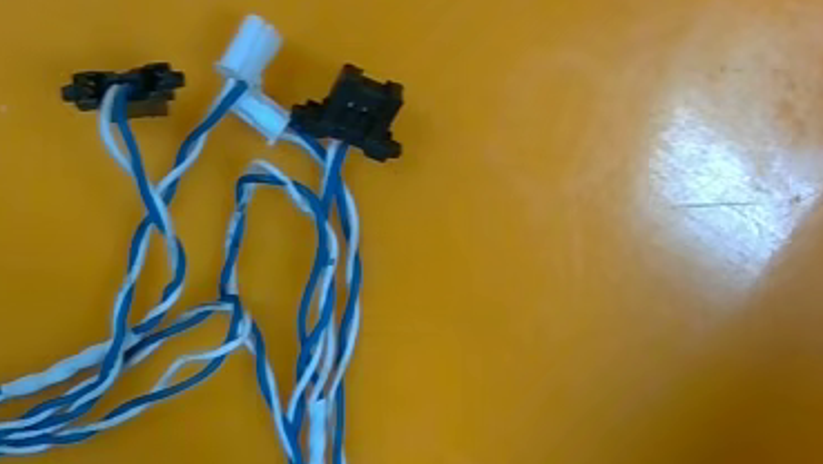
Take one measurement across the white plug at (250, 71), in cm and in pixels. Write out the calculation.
Real span ≈ 1.4 cm
Opposite edges: (244, 19), (257, 127)
Apparent span = sqrt((257 - 244)^2 + (127 - 19)^2) = 109 px
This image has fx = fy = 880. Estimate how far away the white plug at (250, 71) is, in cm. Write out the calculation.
Distance = focal length * real span / apparent span = 880 * 1.4 / 109 = 11.3 cm
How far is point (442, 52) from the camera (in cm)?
12.2
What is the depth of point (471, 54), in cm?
12.2
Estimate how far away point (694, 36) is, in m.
0.122
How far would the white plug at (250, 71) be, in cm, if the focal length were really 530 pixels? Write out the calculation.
Distance = focal length * real span / apparent span = 530 * 1.4 / 109 = 6.8 cm
